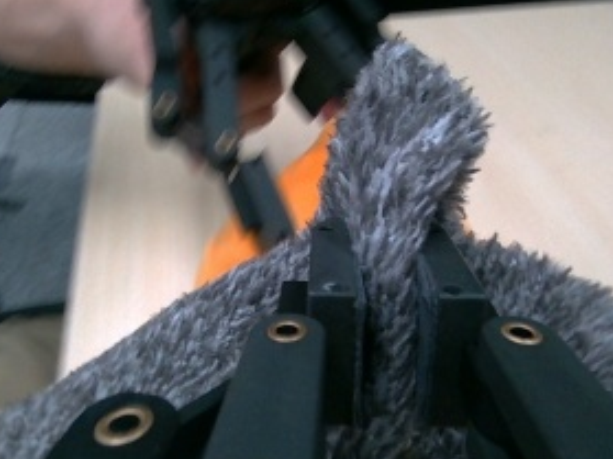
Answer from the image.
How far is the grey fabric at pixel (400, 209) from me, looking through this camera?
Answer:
8.4 centimeters
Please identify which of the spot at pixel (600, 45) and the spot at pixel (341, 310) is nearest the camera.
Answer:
the spot at pixel (341, 310)
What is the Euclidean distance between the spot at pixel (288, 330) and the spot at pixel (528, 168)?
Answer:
32.1 centimeters
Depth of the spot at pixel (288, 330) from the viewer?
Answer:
6.8 centimeters
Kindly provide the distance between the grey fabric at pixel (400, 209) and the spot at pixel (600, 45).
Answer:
51.7 centimeters
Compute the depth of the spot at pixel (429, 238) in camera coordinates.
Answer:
8.7 centimeters
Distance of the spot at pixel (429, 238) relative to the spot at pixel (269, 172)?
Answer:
7.9 centimeters
